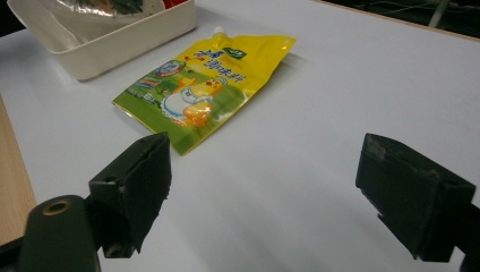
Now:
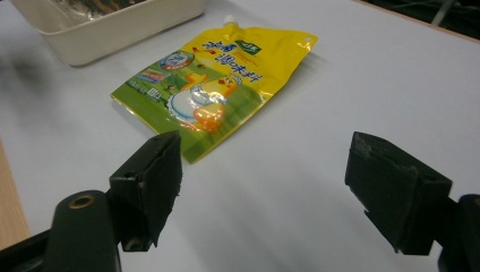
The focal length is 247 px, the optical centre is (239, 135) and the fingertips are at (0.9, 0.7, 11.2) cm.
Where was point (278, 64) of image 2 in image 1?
[261, 65]
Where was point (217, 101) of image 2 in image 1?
[205, 100]
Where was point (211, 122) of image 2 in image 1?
[199, 118]
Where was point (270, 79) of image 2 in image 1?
[253, 79]
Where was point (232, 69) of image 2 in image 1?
[219, 72]
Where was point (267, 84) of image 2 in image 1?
[250, 83]
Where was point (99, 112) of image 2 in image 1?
[102, 117]
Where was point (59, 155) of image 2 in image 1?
[67, 156]
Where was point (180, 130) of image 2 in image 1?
[170, 130]
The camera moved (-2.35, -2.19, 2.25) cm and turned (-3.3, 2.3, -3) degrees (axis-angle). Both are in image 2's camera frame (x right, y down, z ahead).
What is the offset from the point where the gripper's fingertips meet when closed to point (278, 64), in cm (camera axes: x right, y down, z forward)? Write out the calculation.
Same point in image 1: (261, 65)
Lens distortion: small
Without the rotation = (261, 65) rotated by (3.3, -2.3, 3) degrees = (255, 51)
Shift in x = 255 - 278 = -23 px
Pixels from centre = 255 - 239 = 16 px
Depth = (focal length * move right - pixels from centre * move ahead) / shift = (247 * (-2.35) - 16 * 2.25) / (-23) = (-580.45 - 36) / (-23) = -616.45 / (-23) = 26.8 cm
Right of the camera = (x - centre x) * depth / focal length = (278 - 239) * 26.8 / 247 = 4.2 cm
Down from the camera = (y - centre y) * depth / focal length = (64 - 135) * 26.8 / 247 = -7.7 cm
From the fingertips = (right, down, depth) - fingertips = (4.2, -7.7, 26.8) - (0.9, 0.7, 11.2) = (3.3, -8.4, 15.6) cm
Between the fingers? no
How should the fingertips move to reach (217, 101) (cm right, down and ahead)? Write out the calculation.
Same point in image 1: (205, 100)
Lens distortion: small
Without the rotation = (205, 100) rotated by (3.3, -2.3, 3) degrees = (197, 83)
Shift in x = 197 - 217 = -20 px
Pixels from centre = 197 - 239 = -42 px
Depth = (focal length * move right - pixels from centre * move ahead) / shift = (247 * (-2.35) - (-42) * 2.25) / (-20) = (-580.45 - (-94.5)) / (-20) = -485.95 / (-20) = 24.3 cm
Right of the camera = (x - centre x) * depth / focal length = (217 - 239) * 24.3 / 247 = -2.2 cm
Down from the camera = (y - centre y) * depth / focal length = (101 - 135) * 24.3 / 247 = -3.3 cm
From the fingertips = (right, down, depth) - fingertips = (-2.2, -3.3, 24.3) - (0.9, 0.7, 11.2) = (-3.1, -4.0, 13.1) cm
Between the fingers? no
